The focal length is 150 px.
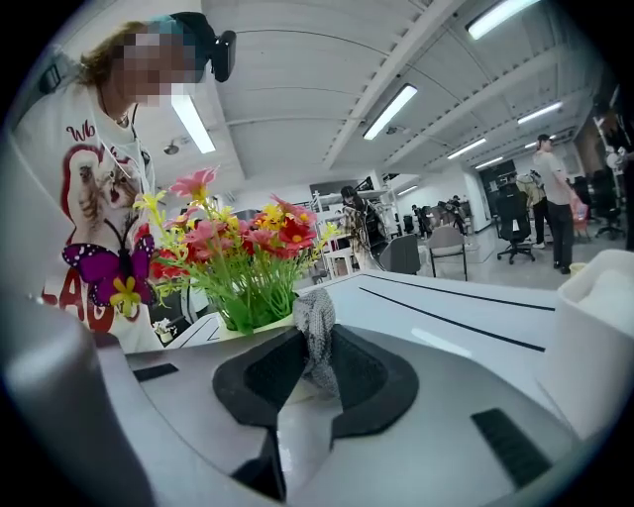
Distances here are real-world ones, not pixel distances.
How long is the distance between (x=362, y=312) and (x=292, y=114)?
2.73 metres

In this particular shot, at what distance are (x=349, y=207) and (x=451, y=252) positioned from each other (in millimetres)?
1534

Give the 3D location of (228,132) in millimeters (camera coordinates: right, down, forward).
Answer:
(-1244, -1632, 1527)

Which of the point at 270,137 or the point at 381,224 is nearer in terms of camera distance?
the point at 381,224

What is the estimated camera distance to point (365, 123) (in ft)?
7.32

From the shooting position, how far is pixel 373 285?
1.210ft

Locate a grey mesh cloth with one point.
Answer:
(314,336)

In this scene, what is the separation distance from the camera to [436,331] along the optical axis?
138mm

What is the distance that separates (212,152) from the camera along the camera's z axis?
6.532ft

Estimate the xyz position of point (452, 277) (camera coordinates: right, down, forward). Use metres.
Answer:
(2.006, 0.398, 1.801)

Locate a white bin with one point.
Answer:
(593,328)

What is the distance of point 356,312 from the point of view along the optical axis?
0.26m

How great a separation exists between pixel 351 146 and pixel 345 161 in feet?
2.28

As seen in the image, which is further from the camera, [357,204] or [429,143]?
[429,143]

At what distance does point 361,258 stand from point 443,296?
1.69m

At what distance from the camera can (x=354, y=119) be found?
6.329 feet

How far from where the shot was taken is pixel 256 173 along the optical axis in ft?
10.16

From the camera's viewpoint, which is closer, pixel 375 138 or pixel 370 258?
pixel 370 258

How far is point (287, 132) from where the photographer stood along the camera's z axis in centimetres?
217.1
